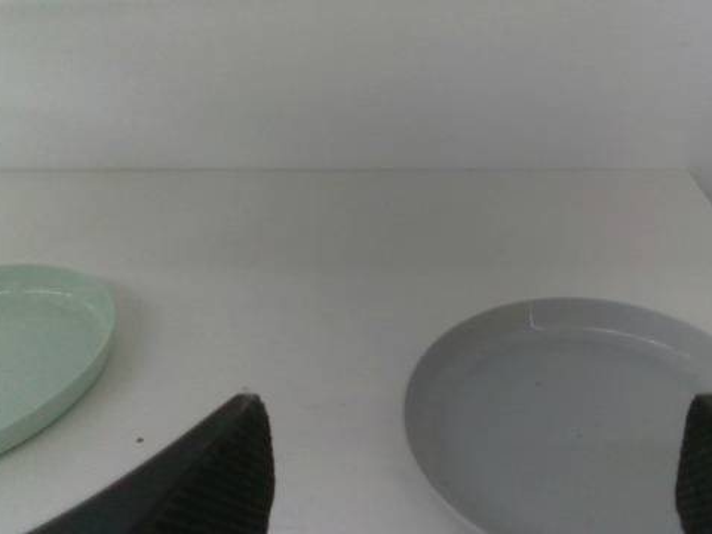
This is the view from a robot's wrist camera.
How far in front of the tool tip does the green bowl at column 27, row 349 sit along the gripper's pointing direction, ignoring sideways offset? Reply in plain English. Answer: The forward distance from the fingertips along the tool axis to the green bowl at column 27, row 349 is 24.8 cm.
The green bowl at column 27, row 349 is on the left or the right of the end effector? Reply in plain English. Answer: To line up with the green bowl at column 27, row 349, the gripper must shift left.
